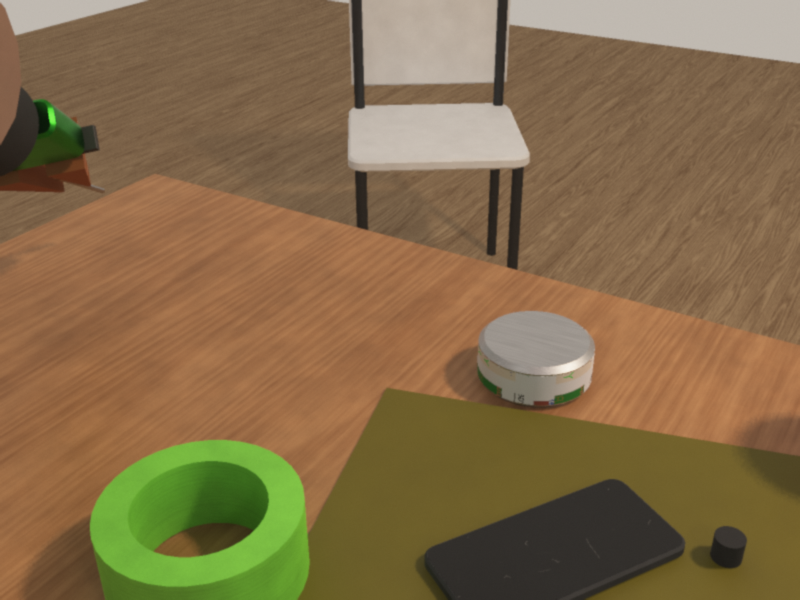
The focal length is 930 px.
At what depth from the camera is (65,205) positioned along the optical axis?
3.120 m

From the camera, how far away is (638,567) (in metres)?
0.522

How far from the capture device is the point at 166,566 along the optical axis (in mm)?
470

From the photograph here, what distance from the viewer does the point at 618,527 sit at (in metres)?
0.548

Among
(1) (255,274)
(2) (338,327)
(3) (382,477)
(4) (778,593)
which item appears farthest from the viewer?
(1) (255,274)

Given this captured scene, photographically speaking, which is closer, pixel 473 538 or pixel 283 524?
pixel 283 524

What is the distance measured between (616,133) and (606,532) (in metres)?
3.319

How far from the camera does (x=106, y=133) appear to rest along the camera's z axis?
3729 millimetres

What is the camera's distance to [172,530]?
0.554 m

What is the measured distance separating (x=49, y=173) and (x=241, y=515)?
33.0 centimetres

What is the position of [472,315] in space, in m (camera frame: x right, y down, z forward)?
(0.061, 0.013, 0.779)

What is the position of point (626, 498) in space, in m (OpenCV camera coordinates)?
(0.139, 0.121, 0.569)

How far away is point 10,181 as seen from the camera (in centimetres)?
72.1

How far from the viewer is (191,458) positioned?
1.783 ft

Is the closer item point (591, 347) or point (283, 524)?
point (283, 524)

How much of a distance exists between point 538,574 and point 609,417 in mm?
172

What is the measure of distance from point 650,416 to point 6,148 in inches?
18.82
